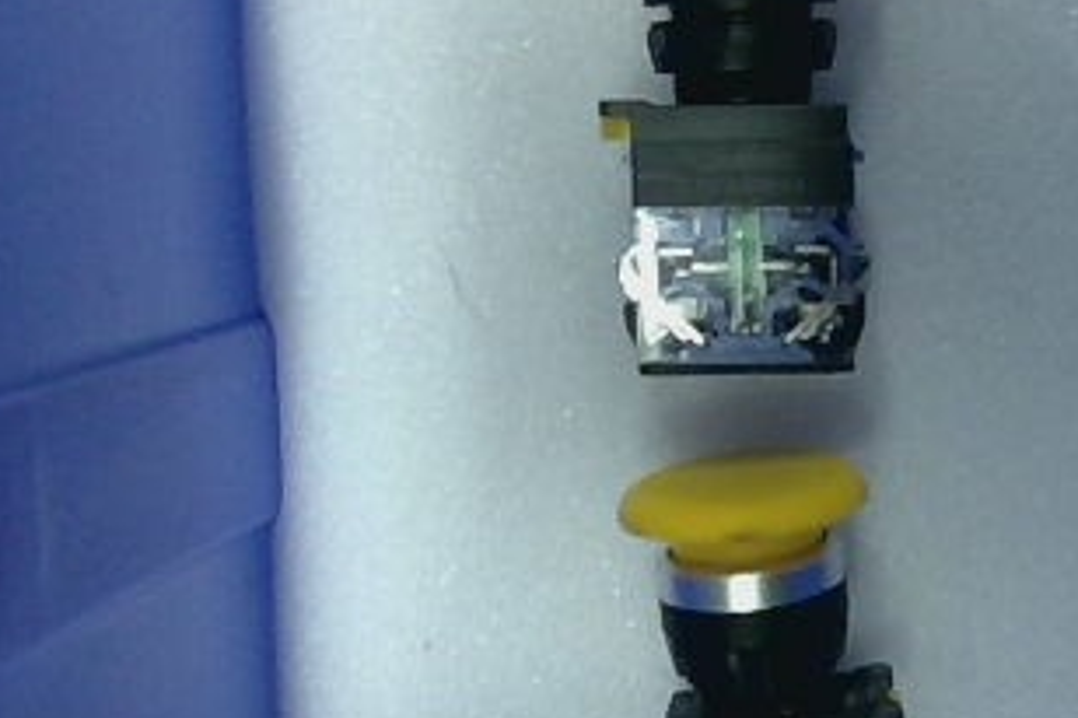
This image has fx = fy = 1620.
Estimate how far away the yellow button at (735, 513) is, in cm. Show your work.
Real size ≈ 3.6 cm
Opposite edges: (625, 525), (862, 501)
Size in pixels = √((862 − 625)² + (525 − 501)²) = 238 px
Depth = focal length × real size ÷ size in pixels = 1620 × 3.6 ÷ 238 = 24.5 cm
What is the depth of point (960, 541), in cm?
27.1
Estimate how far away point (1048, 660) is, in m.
0.273
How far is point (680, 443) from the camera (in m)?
0.270
